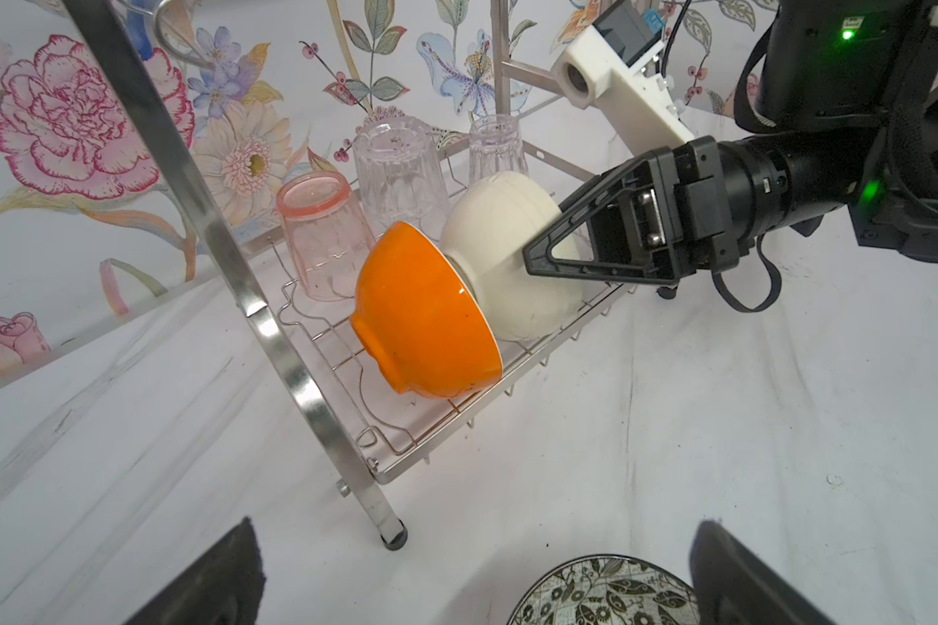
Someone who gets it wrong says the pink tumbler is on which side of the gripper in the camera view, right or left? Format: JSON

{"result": "right"}

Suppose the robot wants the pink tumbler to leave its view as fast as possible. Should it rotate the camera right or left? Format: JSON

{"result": "right"}

